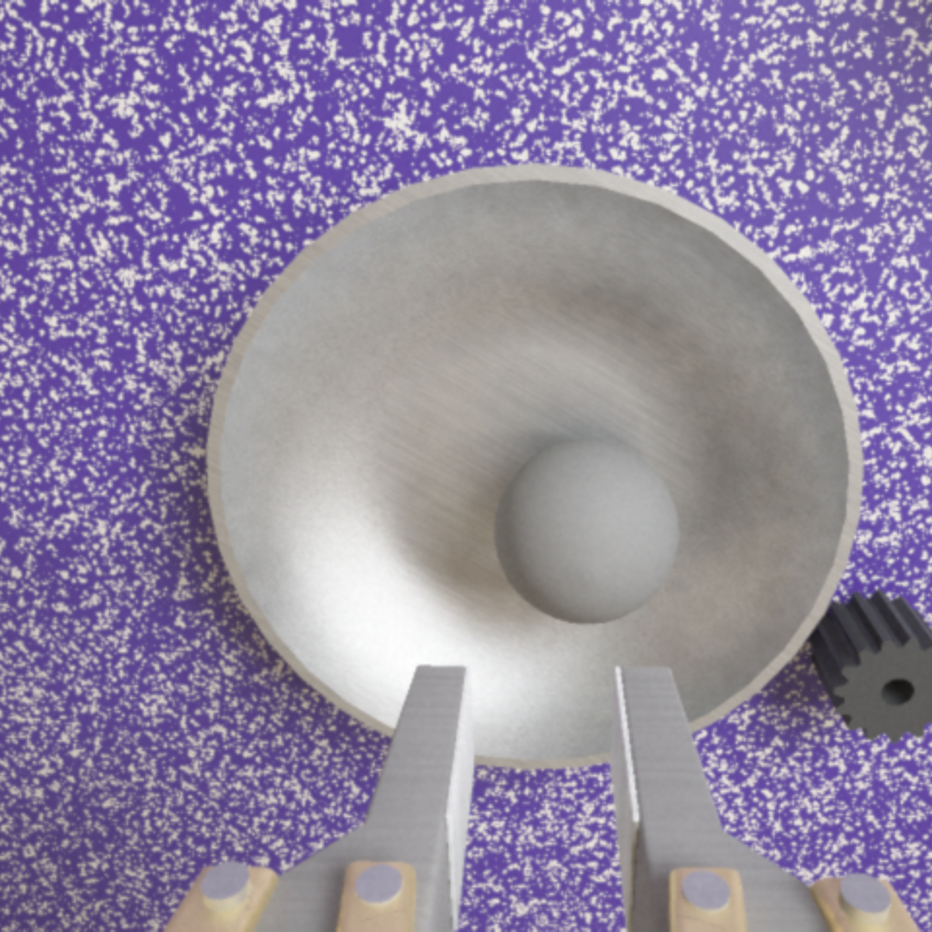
What is the depth gap between the gripper fingertips and the bowl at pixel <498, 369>, along the approach direction only in inches? Round it. Don't use digits.
four inches
Check: the spot at pixel <99, 195> lies to the left of the end effector? Answer yes or no.
yes
For alignment with the gear, what lateral step should the arm take in inches? Round it. Don't use digits.
right three inches
Are the gripper fingertips closer than 2 inches to the spot at pixel <509, 154>? Answer yes or no.
no
In the wrist camera image, what side-to-side and up-down translation aligns the tool tip with the spot at pixel <468, 160> in inches? Round it. Don't use digits.
left one inch, then up three inches
How far in front of the end effector tip, along its axis, is the gear in inches? Round it. Don't use digits.
three inches
Along the gripper's forward direction, how far do the fingertips have left to the spot at pixel <468, 160> in inches? Round it. Don't use digits.
four inches
Left or right of the claw is the bowl?
left
